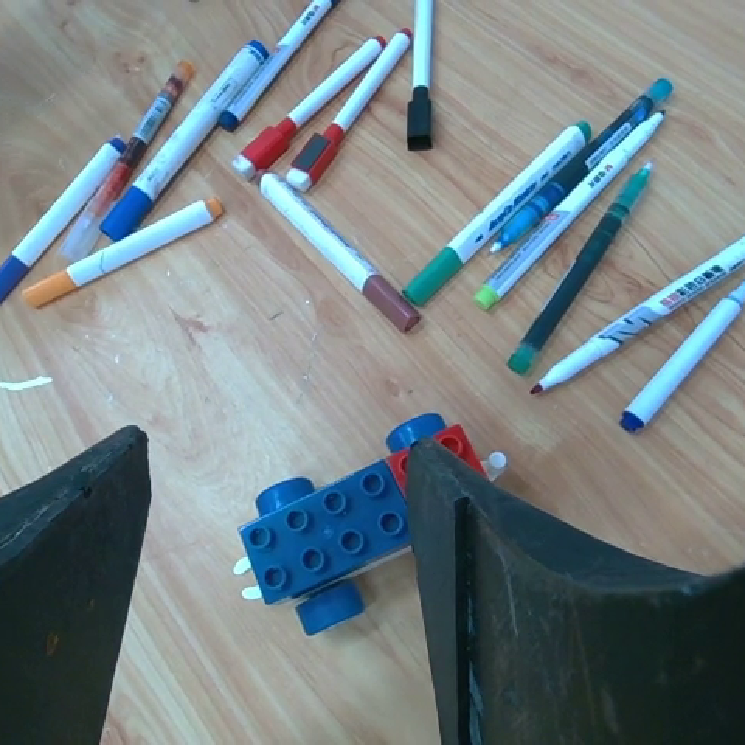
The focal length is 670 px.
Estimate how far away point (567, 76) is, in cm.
34.3
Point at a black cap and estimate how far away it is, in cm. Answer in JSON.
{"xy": [421, 107], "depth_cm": 34.5}
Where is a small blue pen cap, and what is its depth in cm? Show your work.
Location: (128, 213)
Endpoints: (108, 238), (144, 192)
Span in the image = √((144 - 108)² + (238 - 192)²) = 58 px
Actual span ≈ 3.2 cm
Depth = focal length · actual span / span in the image = 670 · 3.2 / 58 = 37.0 cm
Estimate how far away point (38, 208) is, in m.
0.405
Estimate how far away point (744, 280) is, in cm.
28.9
